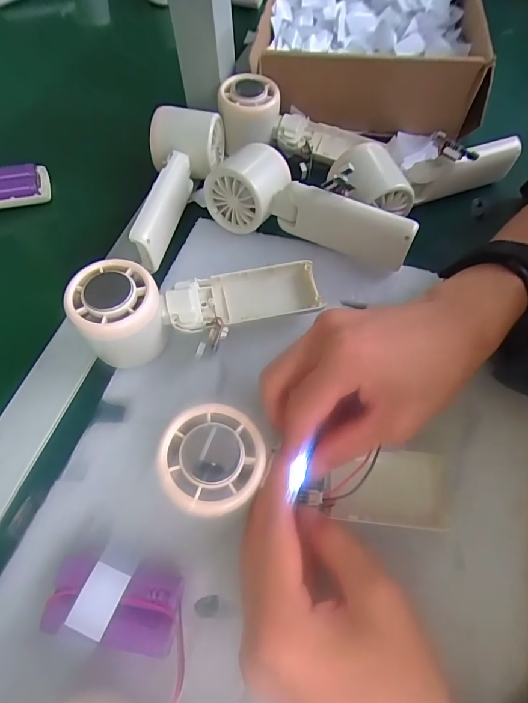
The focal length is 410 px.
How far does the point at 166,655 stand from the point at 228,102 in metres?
0.403

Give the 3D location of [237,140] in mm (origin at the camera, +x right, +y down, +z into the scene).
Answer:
(-26, -203, 390)

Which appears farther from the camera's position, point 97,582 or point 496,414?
point 496,414

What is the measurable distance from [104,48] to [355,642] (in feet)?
2.442

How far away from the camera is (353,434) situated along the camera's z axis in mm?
212

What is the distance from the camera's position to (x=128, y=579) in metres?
0.210

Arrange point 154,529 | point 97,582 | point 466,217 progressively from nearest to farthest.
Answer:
point 97,582, point 154,529, point 466,217

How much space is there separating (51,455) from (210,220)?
21.9 centimetres

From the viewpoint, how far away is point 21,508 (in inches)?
10.06

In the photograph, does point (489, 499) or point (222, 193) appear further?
point (222, 193)

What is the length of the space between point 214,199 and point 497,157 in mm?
249

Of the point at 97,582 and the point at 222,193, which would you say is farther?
the point at 222,193

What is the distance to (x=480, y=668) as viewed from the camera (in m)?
0.204

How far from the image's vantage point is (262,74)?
1.206 ft

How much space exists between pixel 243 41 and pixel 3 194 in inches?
13.66

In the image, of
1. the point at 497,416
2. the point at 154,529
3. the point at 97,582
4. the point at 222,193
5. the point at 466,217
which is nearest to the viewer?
the point at 97,582

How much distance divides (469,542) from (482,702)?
0.072 m

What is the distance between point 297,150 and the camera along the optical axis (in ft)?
1.253

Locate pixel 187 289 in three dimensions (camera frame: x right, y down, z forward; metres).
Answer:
(-0.053, -0.043, 0.281)

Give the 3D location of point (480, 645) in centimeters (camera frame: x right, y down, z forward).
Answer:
(11.2, 15.2, 20.9)

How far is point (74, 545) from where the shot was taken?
0.235 meters

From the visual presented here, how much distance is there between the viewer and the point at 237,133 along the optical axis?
38.2 cm

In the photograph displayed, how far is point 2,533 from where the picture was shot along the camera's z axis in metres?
0.249
